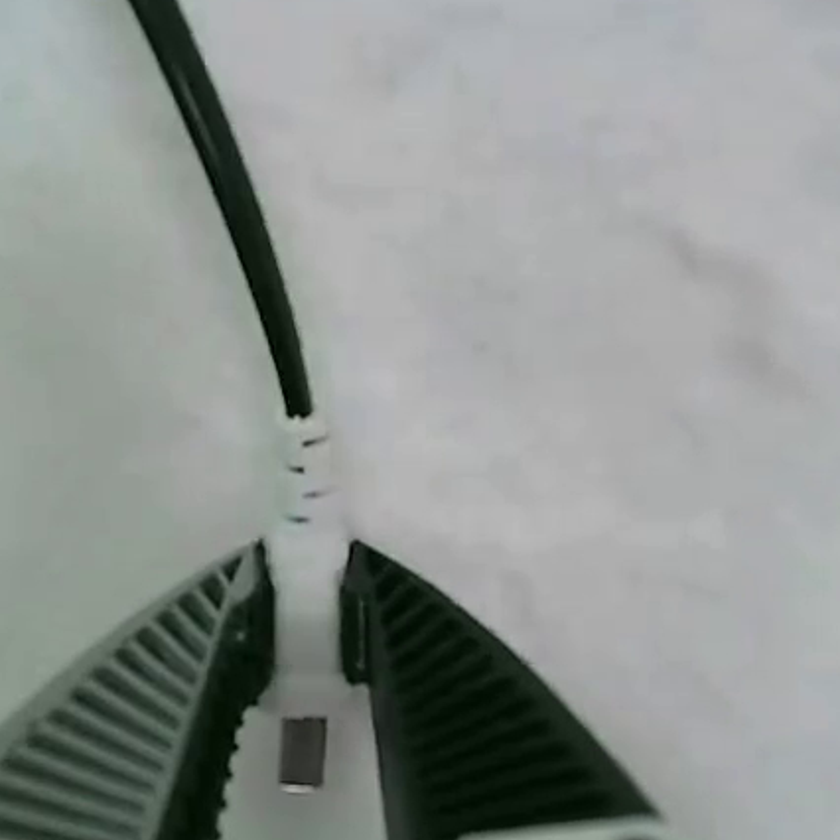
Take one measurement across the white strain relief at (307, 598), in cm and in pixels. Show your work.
Actual span ≈ 4.3 cm
Edges: (306, 717), (309, 419)
Apparent span = √((309 − 306)² + (717 − 419)²) = 298 px
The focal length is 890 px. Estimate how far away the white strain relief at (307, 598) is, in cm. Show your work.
Depth = focal length × actual span ÷ apparent span = 890 × 4.3 ÷ 298 = 12.8 cm
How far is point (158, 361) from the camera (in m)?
0.143
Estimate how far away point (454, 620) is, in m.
0.111
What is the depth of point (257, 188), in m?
0.128
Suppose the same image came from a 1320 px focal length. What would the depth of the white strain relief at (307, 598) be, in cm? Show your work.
Depth = focal length × actual span ÷ apparent span = 1320 × 4.3 ÷ 298 = 19.0 cm
